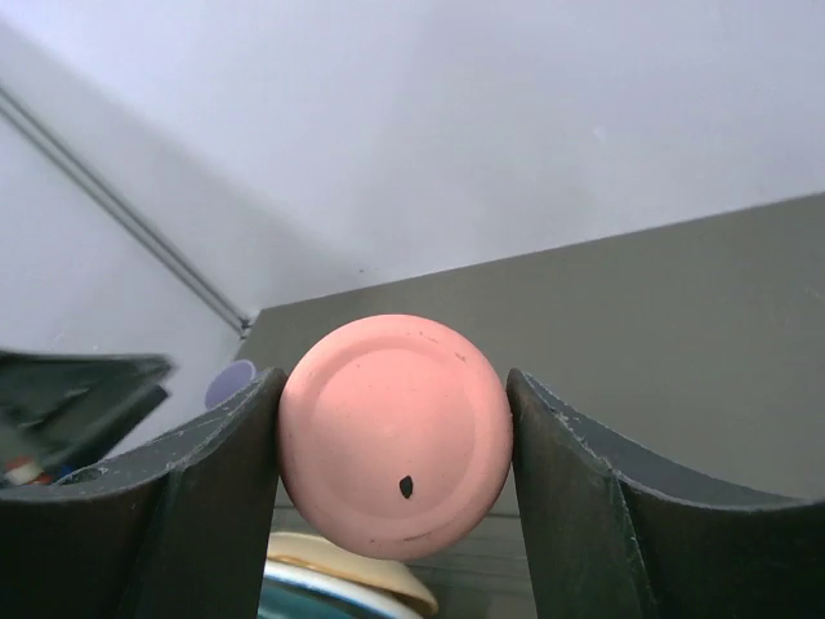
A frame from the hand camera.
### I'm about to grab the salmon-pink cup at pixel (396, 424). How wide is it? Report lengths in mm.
56 mm

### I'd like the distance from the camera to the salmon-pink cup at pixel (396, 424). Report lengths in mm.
118 mm

